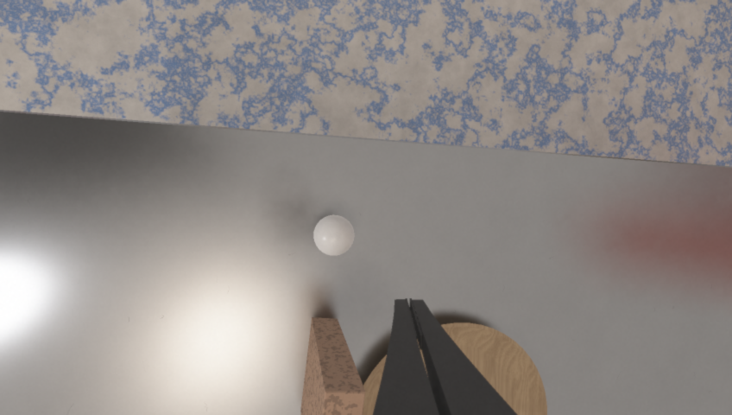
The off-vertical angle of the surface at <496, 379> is 90 deg.
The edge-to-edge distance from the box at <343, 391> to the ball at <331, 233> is 74 mm.
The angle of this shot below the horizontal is 78 deg.
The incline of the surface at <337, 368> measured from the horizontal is 90 deg.
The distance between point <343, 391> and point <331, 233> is 154 mm.
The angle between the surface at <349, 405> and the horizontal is 0 deg.
